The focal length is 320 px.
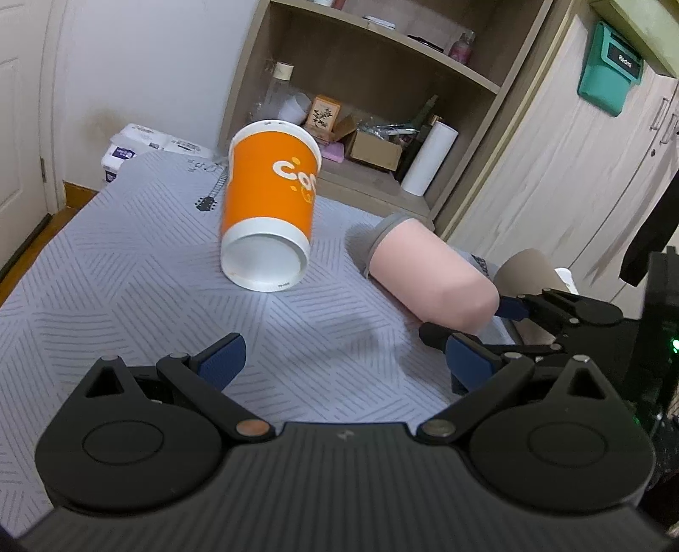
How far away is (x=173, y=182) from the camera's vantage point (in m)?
0.274

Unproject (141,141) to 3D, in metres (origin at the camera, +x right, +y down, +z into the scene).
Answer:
(-0.523, -0.313, 0.654)

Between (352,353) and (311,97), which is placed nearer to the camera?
(352,353)

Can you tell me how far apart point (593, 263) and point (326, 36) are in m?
0.930

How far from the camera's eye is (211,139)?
2.954 ft

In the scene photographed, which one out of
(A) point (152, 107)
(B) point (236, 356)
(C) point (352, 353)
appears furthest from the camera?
(A) point (152, 107)

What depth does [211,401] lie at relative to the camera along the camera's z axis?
0.226ft

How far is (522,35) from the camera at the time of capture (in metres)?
0.428

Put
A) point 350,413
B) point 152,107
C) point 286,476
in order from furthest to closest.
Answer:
point 152,107 → point 350,413 → point 286,476

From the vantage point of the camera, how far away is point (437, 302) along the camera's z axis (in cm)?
24.2

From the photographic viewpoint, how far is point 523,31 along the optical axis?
42.2cm

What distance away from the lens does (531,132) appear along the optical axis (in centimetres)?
48.3

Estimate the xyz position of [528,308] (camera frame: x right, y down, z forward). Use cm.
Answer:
(15.1, 3.7, 22.5)

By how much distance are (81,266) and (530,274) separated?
0.404m

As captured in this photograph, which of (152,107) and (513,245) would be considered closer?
(513,245)

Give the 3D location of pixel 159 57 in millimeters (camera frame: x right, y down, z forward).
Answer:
(-573, -639, 706)

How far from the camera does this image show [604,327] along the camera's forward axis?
0.162m

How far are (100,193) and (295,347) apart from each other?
224mm

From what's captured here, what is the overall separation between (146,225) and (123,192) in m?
0.057

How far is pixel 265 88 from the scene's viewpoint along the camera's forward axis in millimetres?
628

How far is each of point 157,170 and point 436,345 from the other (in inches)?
12.29

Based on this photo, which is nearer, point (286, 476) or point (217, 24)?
point (286, 476)

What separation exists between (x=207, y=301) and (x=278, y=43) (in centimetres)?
67.4
